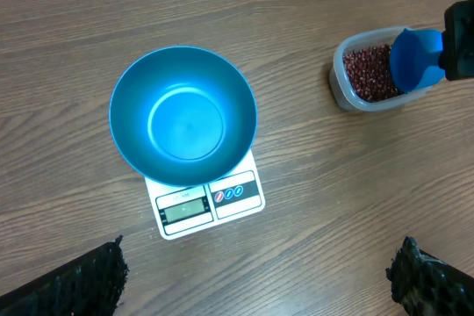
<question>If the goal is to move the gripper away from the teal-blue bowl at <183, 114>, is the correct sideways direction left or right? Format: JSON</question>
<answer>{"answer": "right"}</answer>
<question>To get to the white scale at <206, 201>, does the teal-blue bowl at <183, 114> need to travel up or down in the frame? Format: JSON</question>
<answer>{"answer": "down"}</answer>
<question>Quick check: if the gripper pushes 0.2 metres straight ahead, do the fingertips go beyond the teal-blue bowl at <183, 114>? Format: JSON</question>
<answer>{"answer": false}</answer>
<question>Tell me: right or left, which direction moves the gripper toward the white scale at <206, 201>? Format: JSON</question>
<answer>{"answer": "left"}</answer>
